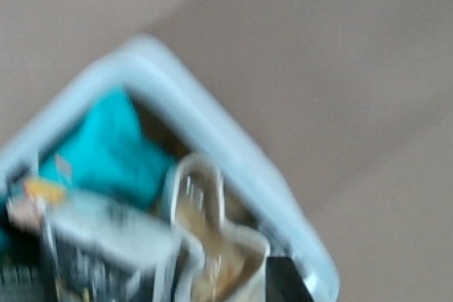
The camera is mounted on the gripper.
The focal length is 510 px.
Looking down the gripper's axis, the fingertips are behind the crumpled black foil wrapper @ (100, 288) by 31 mm.
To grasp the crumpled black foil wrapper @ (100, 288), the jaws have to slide left.
